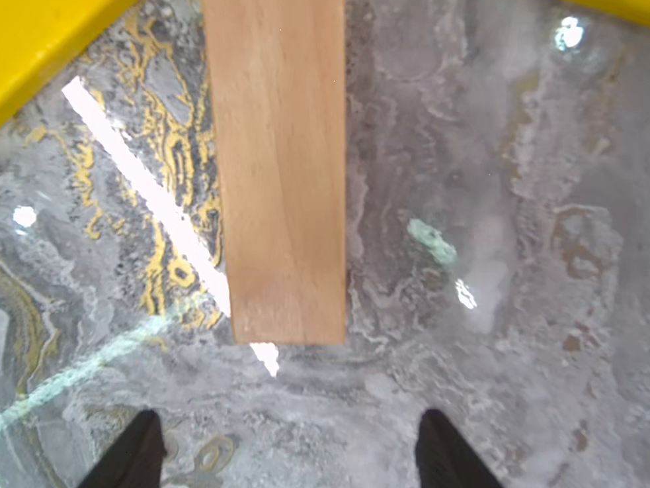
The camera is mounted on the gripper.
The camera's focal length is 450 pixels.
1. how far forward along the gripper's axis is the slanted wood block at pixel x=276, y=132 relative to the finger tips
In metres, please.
0.030 metres
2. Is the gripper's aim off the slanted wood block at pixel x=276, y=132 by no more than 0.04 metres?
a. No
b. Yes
a
